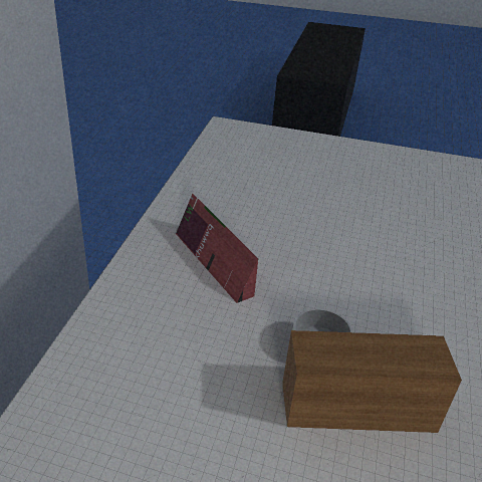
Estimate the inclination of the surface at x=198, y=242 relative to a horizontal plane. 67 degrees
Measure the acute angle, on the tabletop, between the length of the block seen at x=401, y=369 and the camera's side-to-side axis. 2 degrees
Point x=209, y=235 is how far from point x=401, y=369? 26.0 centimetres
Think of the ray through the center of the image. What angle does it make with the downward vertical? 53 degrees
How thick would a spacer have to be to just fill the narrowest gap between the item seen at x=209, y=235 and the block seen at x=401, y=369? 10.7 centimetres
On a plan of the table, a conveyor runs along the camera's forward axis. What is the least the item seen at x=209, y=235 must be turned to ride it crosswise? 57 degrees
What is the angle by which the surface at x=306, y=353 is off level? 0 degrees
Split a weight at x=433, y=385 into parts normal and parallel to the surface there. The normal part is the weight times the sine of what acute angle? 0 degrees
